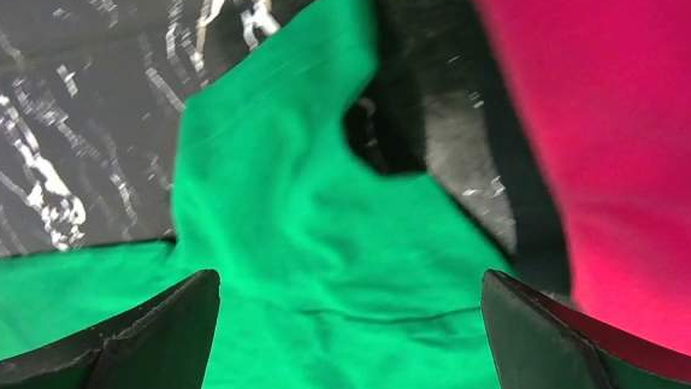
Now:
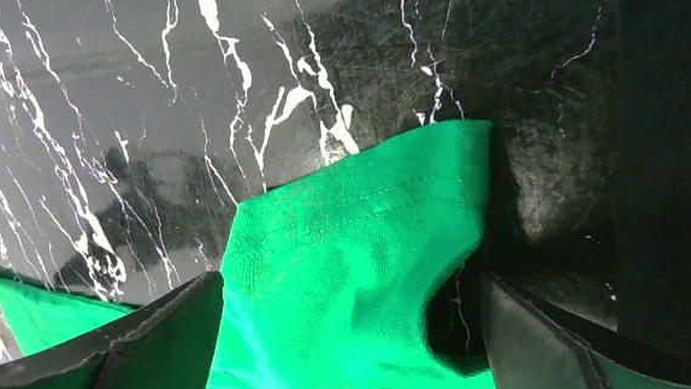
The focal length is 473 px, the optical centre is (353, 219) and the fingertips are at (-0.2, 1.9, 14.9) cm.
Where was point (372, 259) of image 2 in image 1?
[302, 116]
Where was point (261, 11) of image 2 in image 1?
out of view
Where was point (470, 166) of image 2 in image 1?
[361, 16]
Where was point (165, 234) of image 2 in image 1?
[120, 157]
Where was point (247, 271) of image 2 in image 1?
[199, 159]
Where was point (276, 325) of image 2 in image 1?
[231, 201]
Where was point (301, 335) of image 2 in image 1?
[252, 209]
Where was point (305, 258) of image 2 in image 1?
[247, 131]
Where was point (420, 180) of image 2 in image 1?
[327, 39]
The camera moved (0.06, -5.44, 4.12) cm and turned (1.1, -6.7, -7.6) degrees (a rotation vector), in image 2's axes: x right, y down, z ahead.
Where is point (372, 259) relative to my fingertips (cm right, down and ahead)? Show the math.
In image 1: (302, 116)
Lens distortion: small
Without the rotation = (302, 116) rotated by (-1.1, 6.7, 7.6) degrees = (371, 124)
Disparity in y = 124 − 259 = -135 px
Pixels from centre = 124 − 219 = -95 px
Depth = (focal length × move down − pixels from centre × move ahead) ÷ disparity = (473 × (-5.44) − (-95) × 4.12) ÷ (-135) = (-2573.12 − (-391.4)) ÷ (-135) = -2181.72 ÷ (-135) = 16.2 cm
Right of the camera = (x − centre x) × depth ÷ focal length = (372 − 353) × 16.2 ÷ 473 = 0.7 cm
Down from the camera = (y − centre y) × depth ÷ focal length = (259 − 219) × 16.2 ÷ 473 = 1.4 cm
From the fingertips = (right, down, depth) − fingertips = (0.7, 1.4, 16.2) − (-0.2, 1.9, 14.9) = (0.9, -0.5, 1.3) cm
If I closed now, would that point be between the fingertips? maybe
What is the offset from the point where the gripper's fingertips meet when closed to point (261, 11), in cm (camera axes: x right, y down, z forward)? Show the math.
In image 1: out of view, so can't triangulate
Estimated depth ≈ 15.7 cm
Right of the camera = (x − centre x) × depth ÷ focal length = (261 − 353) × 15.7 ÷ 473 = -3.1 cm
Down from the camera = (y − centre y) × depth ÷ focal length = (11 − 219) × 15.7 ÷ 473 = -6.9 cm
From the fingertips = (right, down, depth) − fingertips = (-3.1, -6.9, 15.7) − (-0.2, 1.9, 14.9) = (-2.9, -8.8, 0.8) cm
If I closed now, would that point be between the fingertips? no
